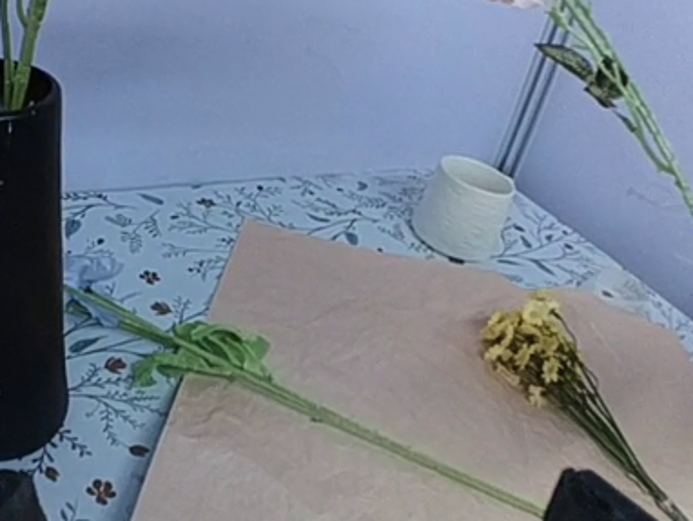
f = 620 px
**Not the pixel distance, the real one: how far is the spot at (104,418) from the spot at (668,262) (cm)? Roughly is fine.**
75 cm.

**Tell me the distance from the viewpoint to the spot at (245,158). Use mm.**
668 mm.

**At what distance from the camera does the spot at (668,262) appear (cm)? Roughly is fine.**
80 cm.

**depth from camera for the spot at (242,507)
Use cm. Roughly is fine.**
34 cm.

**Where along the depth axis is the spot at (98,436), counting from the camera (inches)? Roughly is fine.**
14 in.

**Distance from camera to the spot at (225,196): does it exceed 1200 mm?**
No.

